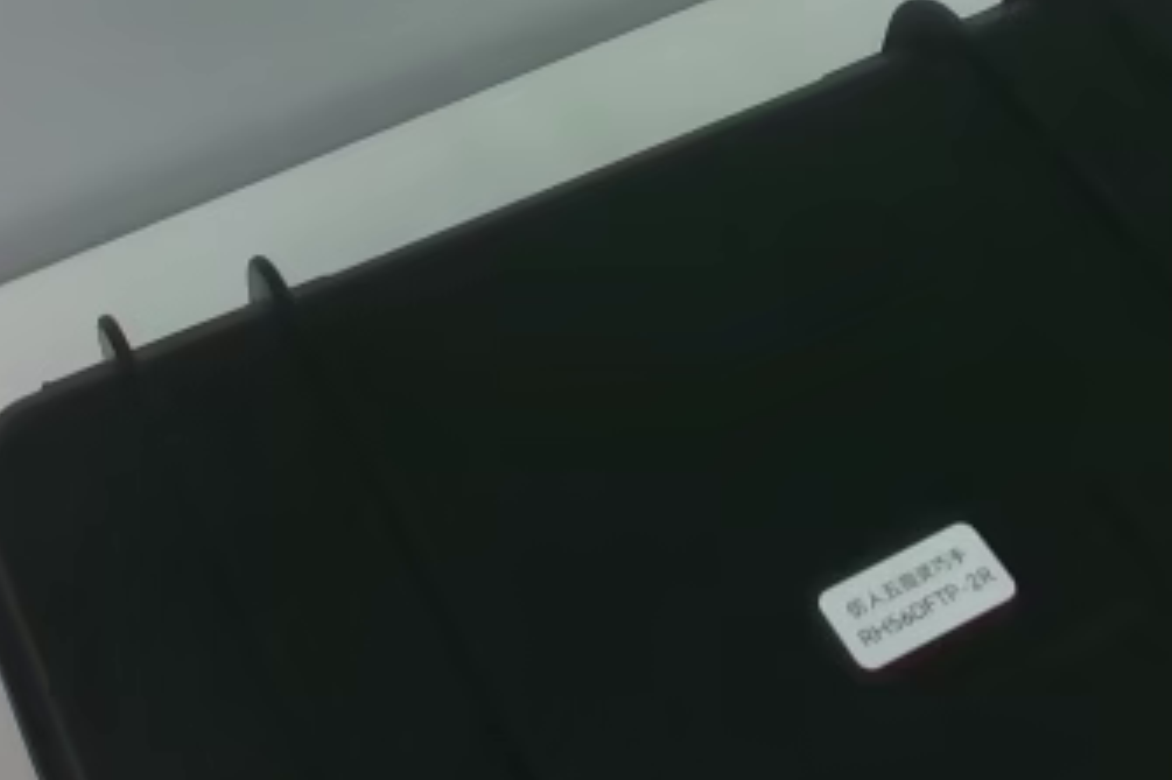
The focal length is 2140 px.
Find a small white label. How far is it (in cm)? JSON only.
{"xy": [935, 585], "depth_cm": 33.6}
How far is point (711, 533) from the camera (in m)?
0.344
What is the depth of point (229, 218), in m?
0.530
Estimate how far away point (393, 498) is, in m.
0.352
